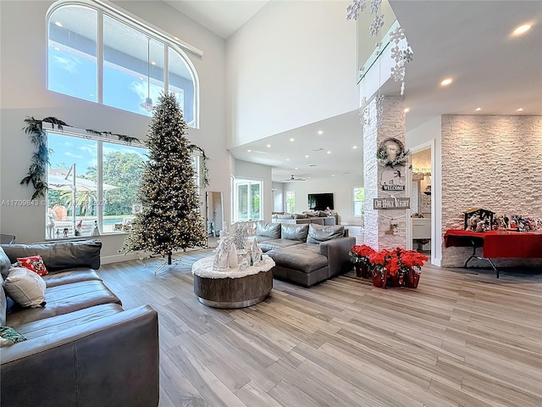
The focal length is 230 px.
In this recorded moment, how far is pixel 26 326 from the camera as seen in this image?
4.94 feet

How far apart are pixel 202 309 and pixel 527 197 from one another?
20.7ft

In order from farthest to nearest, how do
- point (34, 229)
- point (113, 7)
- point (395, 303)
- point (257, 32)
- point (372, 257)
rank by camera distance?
point (257, 32) > point (113, 7) > point (34, 229) > point (372, 257) > point (395, 303)

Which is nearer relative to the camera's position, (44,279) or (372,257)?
(44,279)

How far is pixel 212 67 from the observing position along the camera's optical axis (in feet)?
23.0

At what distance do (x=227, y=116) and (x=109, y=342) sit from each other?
701cm

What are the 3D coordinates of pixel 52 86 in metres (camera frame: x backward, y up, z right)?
(-4.43, 2.29, -4.30)

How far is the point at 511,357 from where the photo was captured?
72.8 inches

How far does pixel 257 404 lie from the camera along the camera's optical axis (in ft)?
4.69

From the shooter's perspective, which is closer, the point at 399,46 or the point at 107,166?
the point at 399,46

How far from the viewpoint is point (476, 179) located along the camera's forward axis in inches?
178

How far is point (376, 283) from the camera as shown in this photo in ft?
11.1

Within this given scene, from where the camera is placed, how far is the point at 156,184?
14.2 ft

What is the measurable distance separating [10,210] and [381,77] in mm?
6611

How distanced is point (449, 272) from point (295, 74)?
5290mm

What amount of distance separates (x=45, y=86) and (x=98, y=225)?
9.35 ft

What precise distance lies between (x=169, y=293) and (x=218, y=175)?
14.5 ft

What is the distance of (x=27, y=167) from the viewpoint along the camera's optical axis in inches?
161

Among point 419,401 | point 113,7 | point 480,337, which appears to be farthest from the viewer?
point 113,7

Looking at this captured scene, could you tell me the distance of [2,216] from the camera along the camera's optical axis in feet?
12.8

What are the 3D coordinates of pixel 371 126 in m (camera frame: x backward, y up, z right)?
(-4.05, 1.37, 1.80)

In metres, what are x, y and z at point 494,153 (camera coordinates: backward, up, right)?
(-4.50, 0.99, 4.46)
